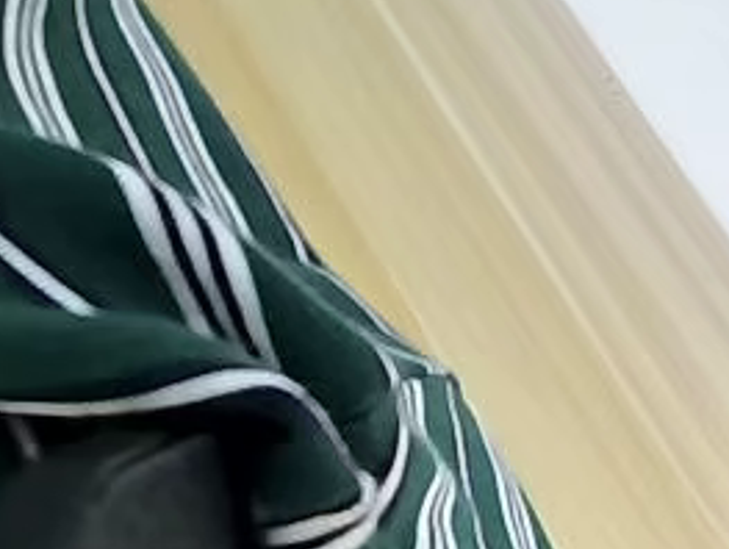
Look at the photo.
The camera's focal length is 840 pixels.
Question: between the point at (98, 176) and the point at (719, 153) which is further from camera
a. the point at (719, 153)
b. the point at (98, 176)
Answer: a.

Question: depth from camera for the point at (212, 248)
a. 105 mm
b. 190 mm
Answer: a.

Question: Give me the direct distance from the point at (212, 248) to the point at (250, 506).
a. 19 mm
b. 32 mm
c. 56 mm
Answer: b.

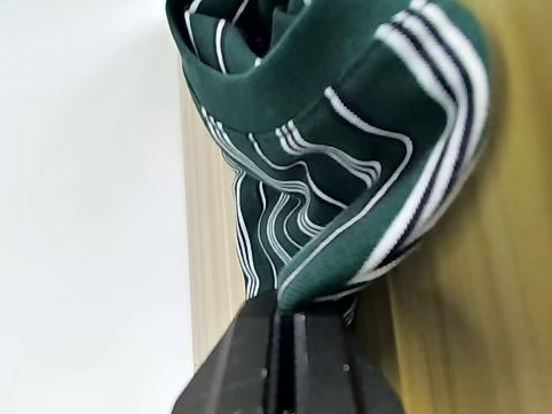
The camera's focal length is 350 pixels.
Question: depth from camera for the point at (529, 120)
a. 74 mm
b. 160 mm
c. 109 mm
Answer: a.

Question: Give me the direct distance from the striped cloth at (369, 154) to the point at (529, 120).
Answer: 33 mm

